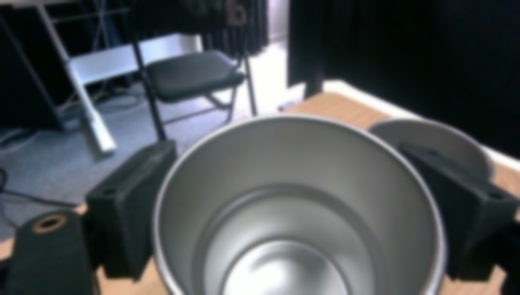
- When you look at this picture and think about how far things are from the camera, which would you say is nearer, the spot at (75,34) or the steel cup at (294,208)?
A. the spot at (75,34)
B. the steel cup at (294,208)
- B
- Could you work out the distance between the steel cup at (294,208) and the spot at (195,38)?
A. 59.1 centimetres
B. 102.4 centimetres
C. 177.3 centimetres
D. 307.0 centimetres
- C
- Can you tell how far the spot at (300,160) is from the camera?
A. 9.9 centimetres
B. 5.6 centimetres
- A
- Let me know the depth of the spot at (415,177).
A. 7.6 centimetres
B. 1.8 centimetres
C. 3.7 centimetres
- A
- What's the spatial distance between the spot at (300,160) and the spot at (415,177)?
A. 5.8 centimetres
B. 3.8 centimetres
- B
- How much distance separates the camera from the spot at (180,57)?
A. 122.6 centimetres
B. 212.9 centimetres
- A
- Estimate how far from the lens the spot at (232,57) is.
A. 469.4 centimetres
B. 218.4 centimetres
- B
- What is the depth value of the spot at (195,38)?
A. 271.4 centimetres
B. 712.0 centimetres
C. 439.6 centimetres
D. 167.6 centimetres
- D
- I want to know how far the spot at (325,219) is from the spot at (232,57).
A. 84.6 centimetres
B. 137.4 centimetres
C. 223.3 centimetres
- C
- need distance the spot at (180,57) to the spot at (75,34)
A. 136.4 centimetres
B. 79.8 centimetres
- B
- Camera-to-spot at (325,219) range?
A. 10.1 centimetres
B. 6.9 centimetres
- A
